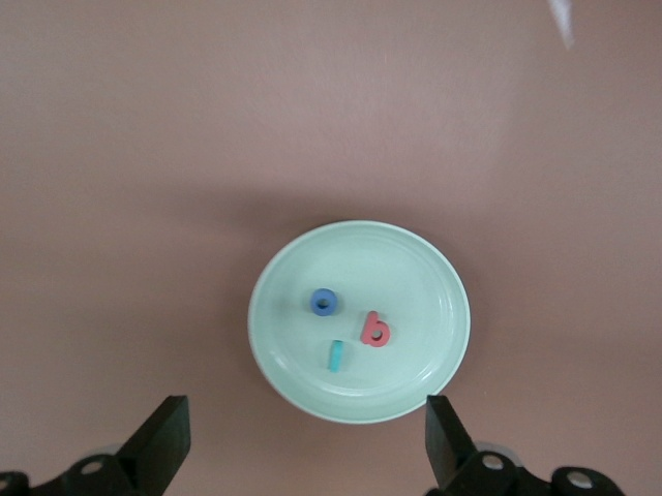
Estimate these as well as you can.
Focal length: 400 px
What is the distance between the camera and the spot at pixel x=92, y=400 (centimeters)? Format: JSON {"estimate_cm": 40.9}
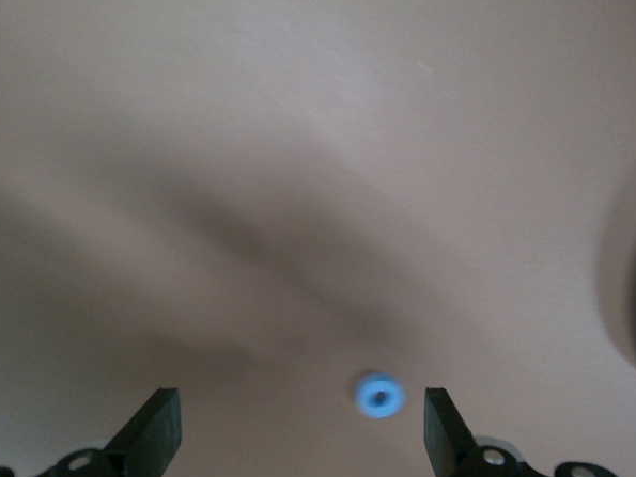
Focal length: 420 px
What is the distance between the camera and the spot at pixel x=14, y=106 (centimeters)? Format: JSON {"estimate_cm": 20.2}
